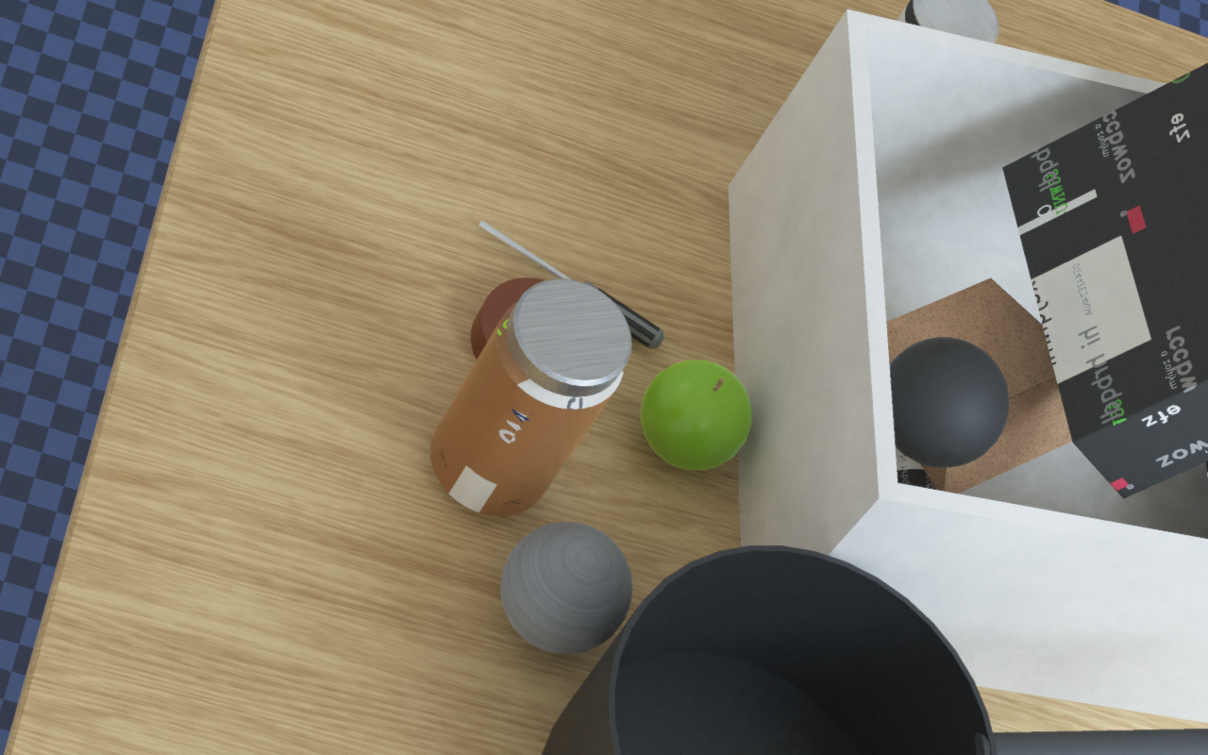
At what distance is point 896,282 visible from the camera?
64.11 inches

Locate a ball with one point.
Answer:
[947, 402]

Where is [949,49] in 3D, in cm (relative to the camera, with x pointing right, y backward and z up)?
(18.6, -150.4, 17.7)

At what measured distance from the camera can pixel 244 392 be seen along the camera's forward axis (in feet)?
4.73

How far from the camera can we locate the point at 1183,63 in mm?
1813

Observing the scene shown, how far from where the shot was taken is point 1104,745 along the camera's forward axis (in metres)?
1.36

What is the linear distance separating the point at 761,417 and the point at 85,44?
1117 mm

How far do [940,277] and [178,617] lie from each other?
52.3 cm

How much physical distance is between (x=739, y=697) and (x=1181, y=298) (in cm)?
30.4

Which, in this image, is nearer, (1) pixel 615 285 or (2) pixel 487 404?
(2) pixel 487 404

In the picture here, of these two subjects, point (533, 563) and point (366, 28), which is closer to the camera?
point (533, 563)

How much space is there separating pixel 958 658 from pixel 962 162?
0.34 metres

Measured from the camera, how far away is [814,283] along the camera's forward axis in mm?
1464

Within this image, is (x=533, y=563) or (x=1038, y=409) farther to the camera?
(x=1038, y=409)

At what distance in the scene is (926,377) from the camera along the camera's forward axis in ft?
4.58

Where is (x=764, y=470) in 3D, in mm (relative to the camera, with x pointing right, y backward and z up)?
(86, -1485, -49)

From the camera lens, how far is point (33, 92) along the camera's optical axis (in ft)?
7.84

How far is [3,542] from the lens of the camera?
2.17 meters
